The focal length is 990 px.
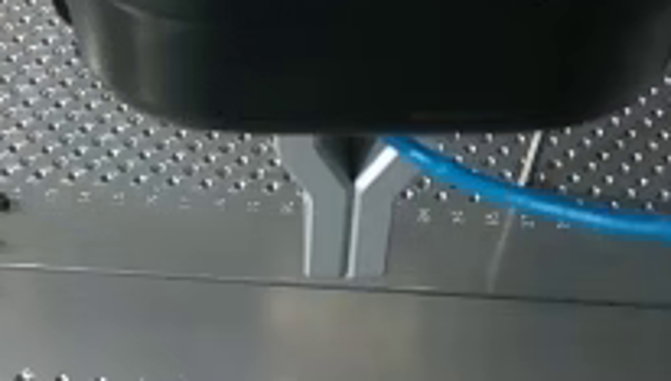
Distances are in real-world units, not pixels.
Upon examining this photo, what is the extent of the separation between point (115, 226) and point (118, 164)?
4.9 centimetres

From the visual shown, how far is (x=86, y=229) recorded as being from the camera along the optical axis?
1.825 feet

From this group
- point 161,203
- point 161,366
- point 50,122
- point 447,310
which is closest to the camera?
point 161,366

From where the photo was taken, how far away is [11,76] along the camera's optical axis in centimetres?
63.7

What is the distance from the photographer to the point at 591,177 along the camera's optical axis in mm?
608

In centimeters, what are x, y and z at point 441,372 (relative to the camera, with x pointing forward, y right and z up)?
(51.1, 5.4, -9.4)

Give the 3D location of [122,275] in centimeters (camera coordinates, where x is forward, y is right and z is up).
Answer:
(53.7, -11.8, -4.7)

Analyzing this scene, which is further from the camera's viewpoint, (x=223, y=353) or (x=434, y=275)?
(x=434, y=275)

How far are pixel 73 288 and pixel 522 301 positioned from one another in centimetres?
24.5

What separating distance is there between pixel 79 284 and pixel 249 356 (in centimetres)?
10.3

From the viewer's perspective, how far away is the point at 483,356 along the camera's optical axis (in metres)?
0.52

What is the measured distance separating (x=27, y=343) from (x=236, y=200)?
0.15 meters

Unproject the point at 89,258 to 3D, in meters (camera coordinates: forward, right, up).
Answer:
(0.544, -0.137, -0.038)

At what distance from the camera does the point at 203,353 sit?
20.01 inches

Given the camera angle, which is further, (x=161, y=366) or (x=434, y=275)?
(x=434, y=275)

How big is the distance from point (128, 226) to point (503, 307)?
0.21 metres

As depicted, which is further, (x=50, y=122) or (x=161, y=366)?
(x=50, y=122)

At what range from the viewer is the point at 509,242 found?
1.873 ft

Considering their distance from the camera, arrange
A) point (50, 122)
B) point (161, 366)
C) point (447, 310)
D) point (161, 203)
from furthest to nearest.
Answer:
point (50, 122)
point (161, 203)
point (447, 310)
point (161, 366)

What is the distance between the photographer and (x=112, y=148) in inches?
23.63

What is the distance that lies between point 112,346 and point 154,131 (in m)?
0.16

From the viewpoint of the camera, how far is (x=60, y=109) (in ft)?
2.03

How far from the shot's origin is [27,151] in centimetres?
59.4
